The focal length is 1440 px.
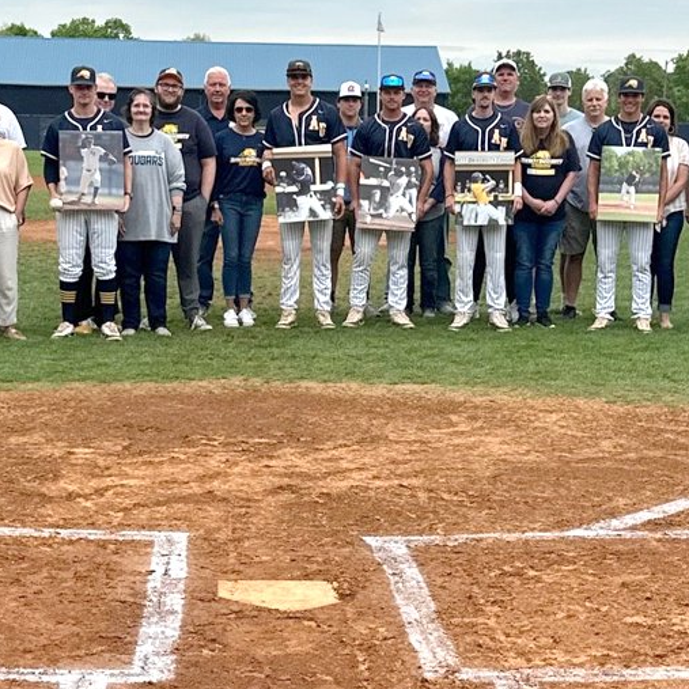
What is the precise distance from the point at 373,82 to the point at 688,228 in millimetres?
42224

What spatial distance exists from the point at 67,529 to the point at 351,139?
6509 millimetres

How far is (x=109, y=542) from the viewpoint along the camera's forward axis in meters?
6.26

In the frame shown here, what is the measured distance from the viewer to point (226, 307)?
13667mm

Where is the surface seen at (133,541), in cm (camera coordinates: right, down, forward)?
(-92, 86, 629)

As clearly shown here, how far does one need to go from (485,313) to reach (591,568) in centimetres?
719

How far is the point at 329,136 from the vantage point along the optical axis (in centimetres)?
1226

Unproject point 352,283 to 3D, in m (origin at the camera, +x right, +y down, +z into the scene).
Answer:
(0.07, -0.53, 12.37)

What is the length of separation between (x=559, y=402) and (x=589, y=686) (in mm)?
4729

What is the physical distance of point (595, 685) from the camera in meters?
4.80

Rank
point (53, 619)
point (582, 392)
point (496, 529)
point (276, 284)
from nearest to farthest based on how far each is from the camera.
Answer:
point (53, 619)
point (496, 529)
point (582, 392)
point (276, 284)

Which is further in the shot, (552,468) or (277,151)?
(277,151)

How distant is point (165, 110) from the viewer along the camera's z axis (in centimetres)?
1211

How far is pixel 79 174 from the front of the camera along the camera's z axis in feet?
37.2

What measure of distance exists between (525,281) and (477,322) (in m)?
0.56

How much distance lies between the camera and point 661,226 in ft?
40.7

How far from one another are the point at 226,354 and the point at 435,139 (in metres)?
2.86

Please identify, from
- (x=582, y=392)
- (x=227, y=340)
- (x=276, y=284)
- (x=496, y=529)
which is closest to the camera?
(x=496, y=529)

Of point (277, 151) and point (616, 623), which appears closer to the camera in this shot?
point (616, 623)

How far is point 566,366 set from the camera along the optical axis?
1070 centimetres

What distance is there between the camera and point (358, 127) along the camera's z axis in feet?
40.4

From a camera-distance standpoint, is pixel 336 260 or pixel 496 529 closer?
pixel 496 529

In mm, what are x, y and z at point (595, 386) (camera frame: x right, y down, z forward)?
(1725, 287, 9979)
